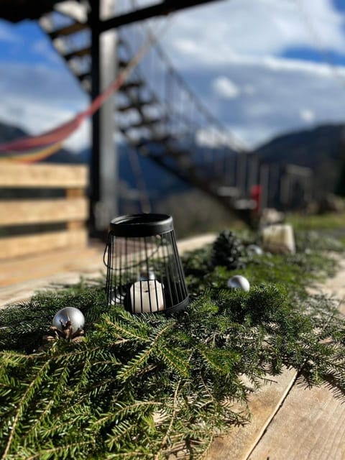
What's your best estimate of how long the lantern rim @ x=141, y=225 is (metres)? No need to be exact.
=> 0.11 m
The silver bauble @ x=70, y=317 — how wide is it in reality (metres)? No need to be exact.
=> 0.05 m
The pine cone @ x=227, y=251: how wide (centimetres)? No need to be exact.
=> 8 cm
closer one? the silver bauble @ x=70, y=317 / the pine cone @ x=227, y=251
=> the silver bauble
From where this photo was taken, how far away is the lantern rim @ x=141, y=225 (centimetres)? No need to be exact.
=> 101 cm
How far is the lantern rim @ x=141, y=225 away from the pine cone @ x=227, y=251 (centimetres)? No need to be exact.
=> 42 cm
